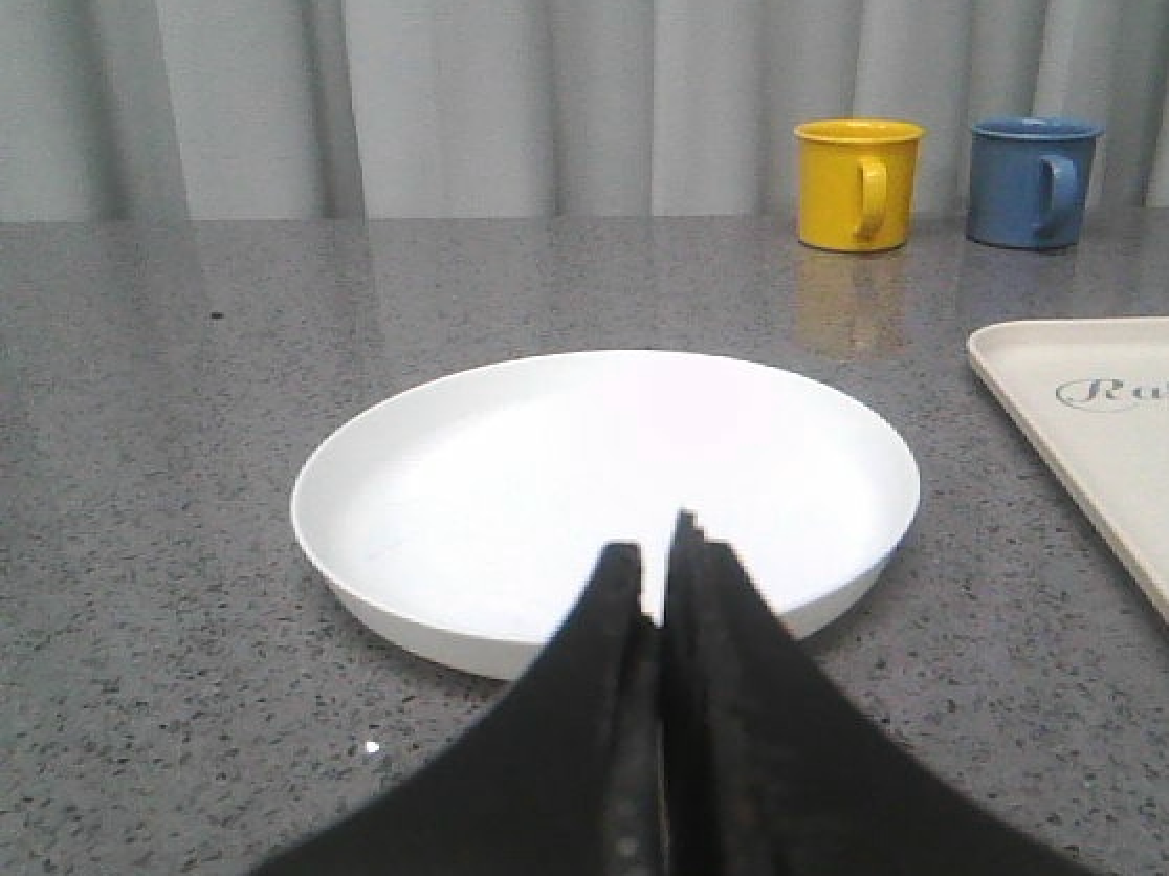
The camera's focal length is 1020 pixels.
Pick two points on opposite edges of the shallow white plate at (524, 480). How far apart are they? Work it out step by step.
Real size: about 17.7 cm
Edges: (302, 549), (916, 462)
Size in the image = sqrt((916 - 302)^2 + (549 - 462)^2) = 620 px
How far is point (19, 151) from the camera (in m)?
0.695
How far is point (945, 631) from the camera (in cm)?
26.6
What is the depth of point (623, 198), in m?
0.729
